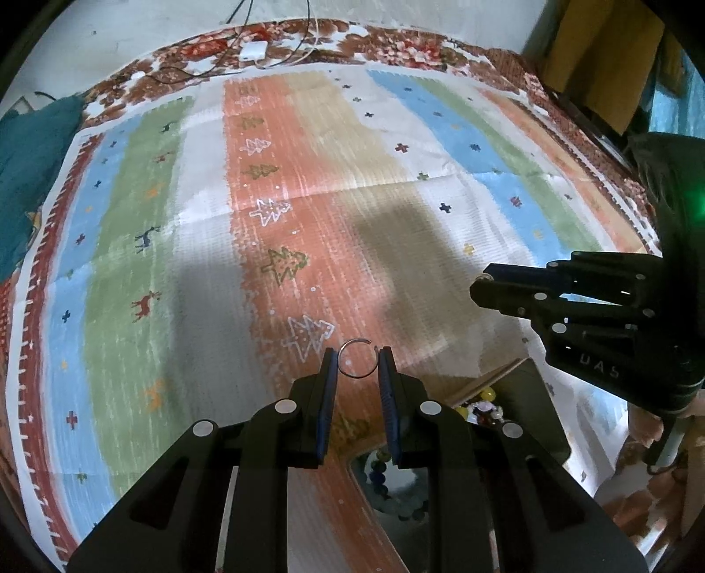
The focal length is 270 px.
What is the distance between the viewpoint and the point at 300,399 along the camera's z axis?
0.086 m

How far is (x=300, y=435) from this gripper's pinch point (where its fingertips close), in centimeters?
6.3

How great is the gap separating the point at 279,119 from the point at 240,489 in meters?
0.436

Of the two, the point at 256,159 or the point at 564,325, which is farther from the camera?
the point at 256,159

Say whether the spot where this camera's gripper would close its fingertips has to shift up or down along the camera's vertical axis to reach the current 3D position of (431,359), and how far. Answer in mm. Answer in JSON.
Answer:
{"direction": "down", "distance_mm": 21}

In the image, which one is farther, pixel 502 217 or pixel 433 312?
pixel 502 217

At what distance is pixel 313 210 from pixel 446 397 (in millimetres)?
217

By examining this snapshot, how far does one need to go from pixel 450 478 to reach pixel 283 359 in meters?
0.167

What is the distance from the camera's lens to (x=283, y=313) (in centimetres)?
21.3

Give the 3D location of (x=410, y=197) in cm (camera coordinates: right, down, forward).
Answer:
(6.1, -10.8, 29.5)

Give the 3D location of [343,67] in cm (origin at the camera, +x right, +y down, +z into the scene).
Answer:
(-3.2, -52.0, 47.1)

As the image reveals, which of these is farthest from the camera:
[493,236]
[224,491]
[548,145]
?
[548,145]

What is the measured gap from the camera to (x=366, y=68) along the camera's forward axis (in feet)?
1.589

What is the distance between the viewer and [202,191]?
0.258 metres

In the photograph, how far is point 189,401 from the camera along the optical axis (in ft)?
0.546

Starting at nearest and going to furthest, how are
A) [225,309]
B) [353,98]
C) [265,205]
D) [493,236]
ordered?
[225,309] < [265,205] < [493,236] < [353,98]

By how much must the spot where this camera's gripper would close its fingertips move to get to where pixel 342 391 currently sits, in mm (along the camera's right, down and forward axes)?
(-11, 40, 62)

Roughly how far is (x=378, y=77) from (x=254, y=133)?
1.159ft

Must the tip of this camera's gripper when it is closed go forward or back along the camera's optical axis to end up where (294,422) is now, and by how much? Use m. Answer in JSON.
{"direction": "back", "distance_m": 0.057}

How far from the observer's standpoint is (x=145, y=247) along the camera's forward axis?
217 millimetres

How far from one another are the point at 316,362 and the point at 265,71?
60.4 centimetres

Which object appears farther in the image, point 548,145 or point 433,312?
point 548,145

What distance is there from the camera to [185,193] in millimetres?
253

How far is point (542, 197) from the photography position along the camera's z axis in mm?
358

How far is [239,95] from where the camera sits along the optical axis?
1.190 feet

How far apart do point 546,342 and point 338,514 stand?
0.177m

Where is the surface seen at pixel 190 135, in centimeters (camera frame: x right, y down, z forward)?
(-25.4, -23.8, 30.4)
